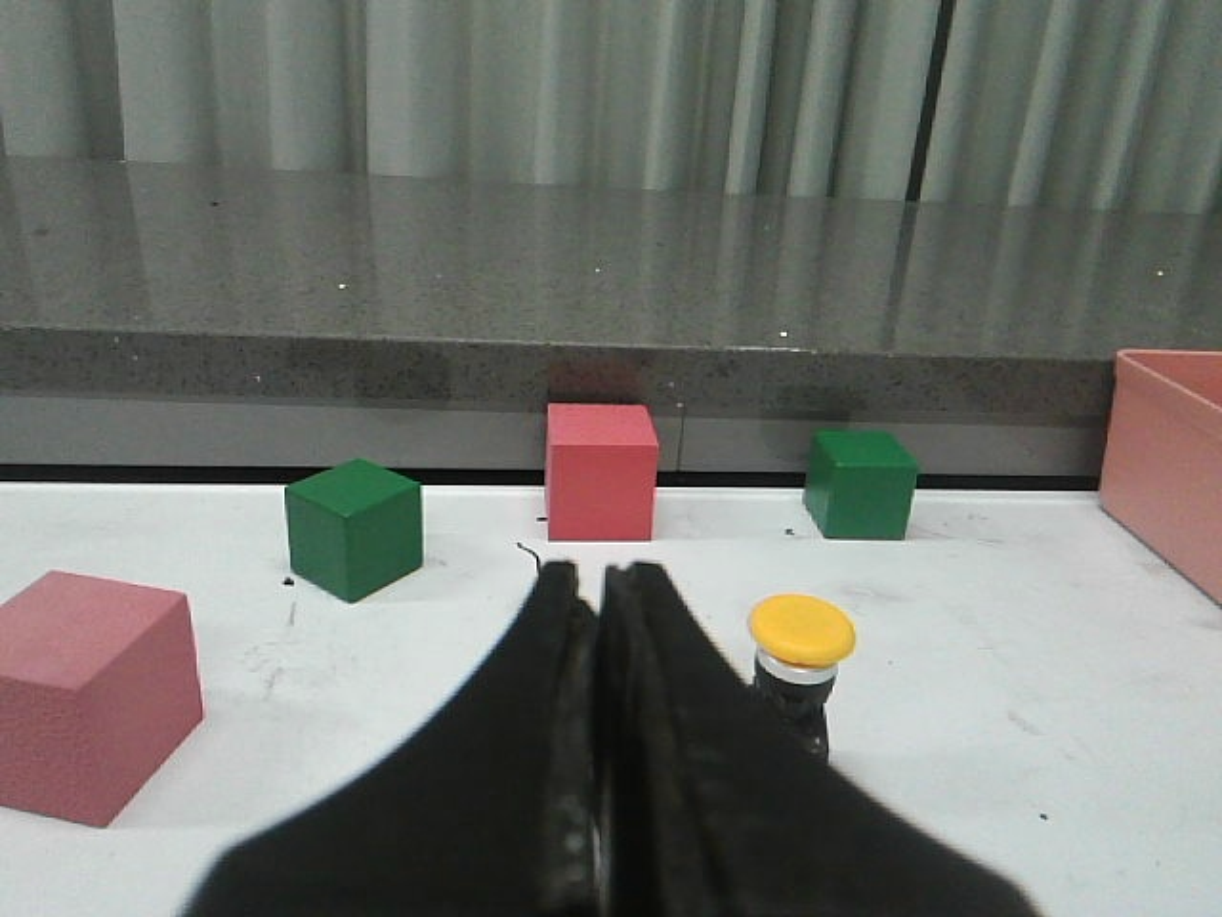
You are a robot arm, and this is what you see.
<question>Jaw opening for the yellow cap? (in centimetres) Tell me briefly.</question>
<answer>Around 3.6 centimeters across.</answer>
